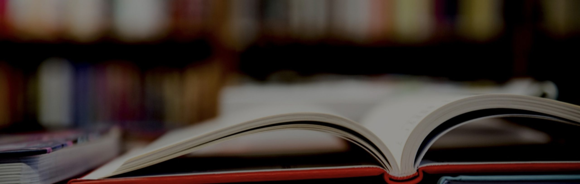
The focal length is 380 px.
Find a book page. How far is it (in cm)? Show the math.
Location: (245, 129)
Opposite edges: (94, 175), (375, 136)
Span in the image = √((375 − 94)² + (175 − 136)²) = 284 px
Actual span ≈ 14.5 cm
Distance = focal length × actual span ÷ span in the image = 380 × 14.5 ÷ 284 = 19.4 cm
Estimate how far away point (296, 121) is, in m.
0.194
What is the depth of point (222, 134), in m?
0.190
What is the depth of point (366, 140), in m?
0.195
